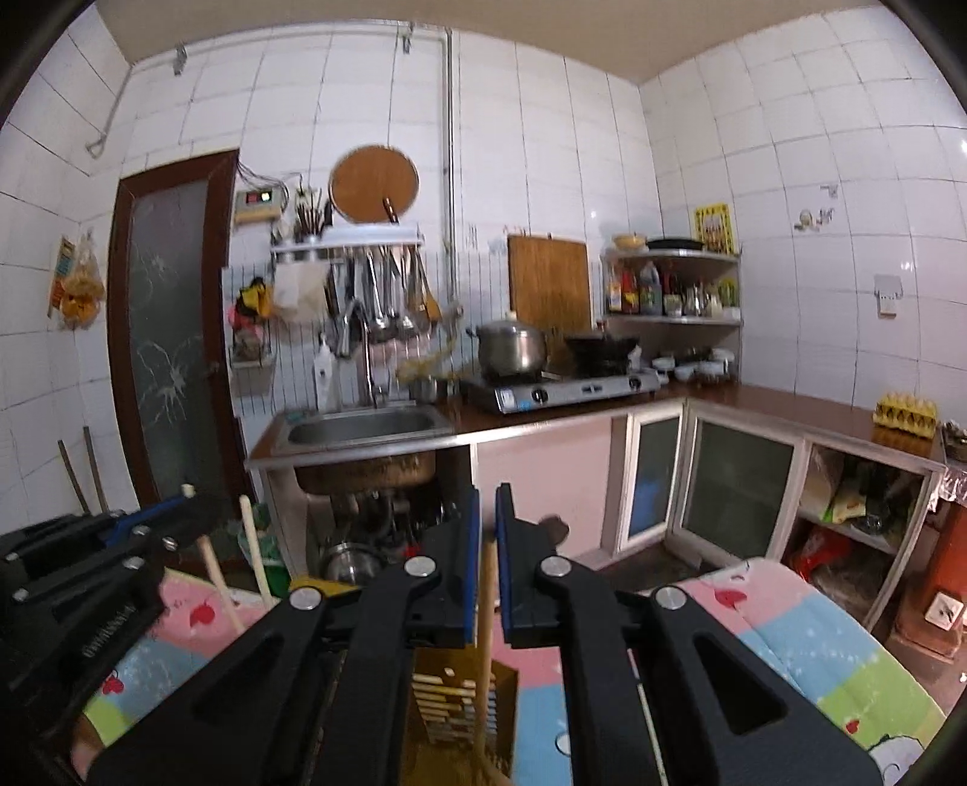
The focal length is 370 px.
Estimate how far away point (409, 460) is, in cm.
105.2
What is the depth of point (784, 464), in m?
0.94
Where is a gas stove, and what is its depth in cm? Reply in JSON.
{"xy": [505, 396], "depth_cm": 113.0}
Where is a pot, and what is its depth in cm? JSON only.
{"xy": [512, 347], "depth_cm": 123.4}
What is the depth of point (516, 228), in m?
1.59
